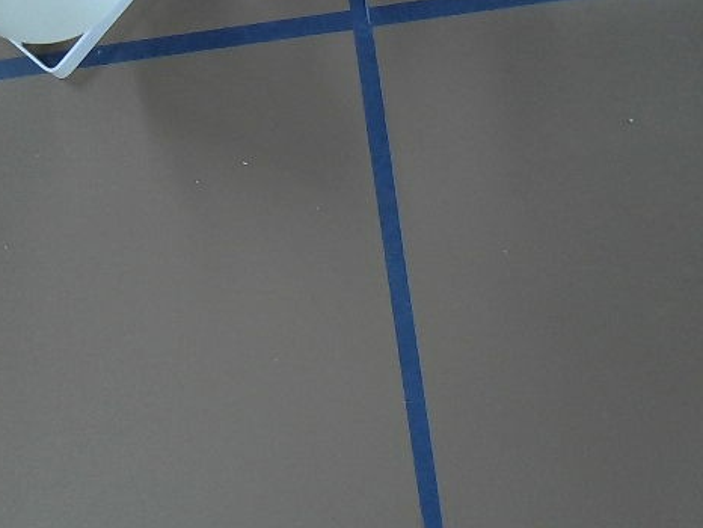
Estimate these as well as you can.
what depth is the spot at pixel (512, 500) at
Tell me briefly. Approximately 35.8 centimetres.
how far away is the spot at pixel (512, 500) from the spot at pixel (445, 306)
Tell me briefly. Around 10.2 centimetres, point to point.
Guess how far the spot at pixel (382, 427) is from the lens. Tell me briefly. About 35.4 centimetres from the camera.
